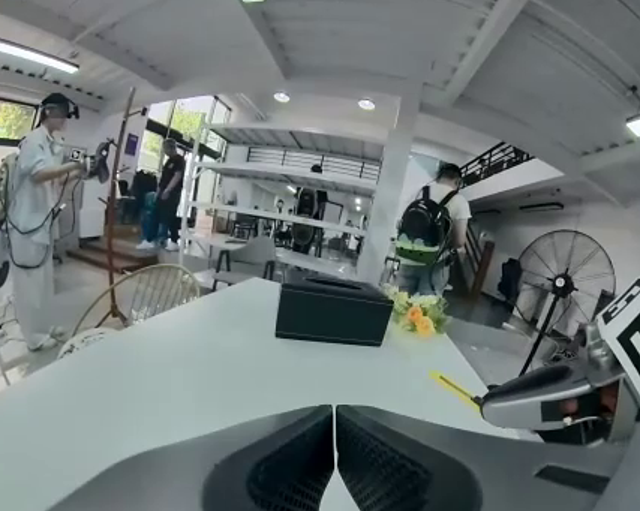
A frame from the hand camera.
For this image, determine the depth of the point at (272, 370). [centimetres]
about 27.3 centimetres
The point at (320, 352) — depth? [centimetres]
about 33.8 centimetres
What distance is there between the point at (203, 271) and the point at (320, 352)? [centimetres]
about 280.2 centimetres
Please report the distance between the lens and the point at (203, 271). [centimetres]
about 271.9 centimetres
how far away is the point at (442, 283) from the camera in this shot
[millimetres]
about 1545 millimetres
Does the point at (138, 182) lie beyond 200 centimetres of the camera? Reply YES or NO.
YES
